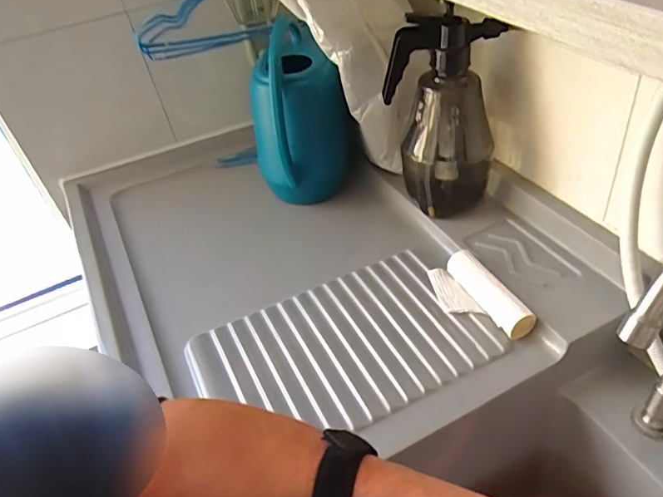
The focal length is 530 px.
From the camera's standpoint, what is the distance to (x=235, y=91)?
1.044m

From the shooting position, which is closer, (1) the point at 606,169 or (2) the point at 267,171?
(1) the point at 606,169

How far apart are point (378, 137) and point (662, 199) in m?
0.399

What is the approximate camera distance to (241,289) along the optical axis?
851 mm

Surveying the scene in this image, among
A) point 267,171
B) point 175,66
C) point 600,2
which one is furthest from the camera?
point 175,66

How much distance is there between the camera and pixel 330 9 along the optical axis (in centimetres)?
69.1

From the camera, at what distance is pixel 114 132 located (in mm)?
1186

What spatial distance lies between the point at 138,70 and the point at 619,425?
3.082ft

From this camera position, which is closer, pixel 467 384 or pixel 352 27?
pixel 467 384

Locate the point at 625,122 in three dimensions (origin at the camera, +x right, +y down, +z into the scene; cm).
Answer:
(32.1, -13.8, 55.6)

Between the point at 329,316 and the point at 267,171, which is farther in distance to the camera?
the point at 267,171

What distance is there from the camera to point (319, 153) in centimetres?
81.4

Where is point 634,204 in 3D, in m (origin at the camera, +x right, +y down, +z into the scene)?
(0.317, -0.046, 0.532)

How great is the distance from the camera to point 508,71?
67.5cm

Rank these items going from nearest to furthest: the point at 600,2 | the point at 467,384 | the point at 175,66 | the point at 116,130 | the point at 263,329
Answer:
the point at 600,2 → the point at 467,384 → the point at 263,329 → the point at 175,66 → the point at 116,130

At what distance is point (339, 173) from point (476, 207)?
0.727 ft

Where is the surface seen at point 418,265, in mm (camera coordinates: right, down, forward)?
(121, 23, 720)

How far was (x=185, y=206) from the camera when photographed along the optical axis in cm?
90.3

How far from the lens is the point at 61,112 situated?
1.159 m

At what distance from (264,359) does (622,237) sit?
17.41 inches

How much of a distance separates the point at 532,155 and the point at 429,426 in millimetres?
408

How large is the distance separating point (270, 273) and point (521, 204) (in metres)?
0.396

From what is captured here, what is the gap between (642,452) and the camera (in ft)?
1.918
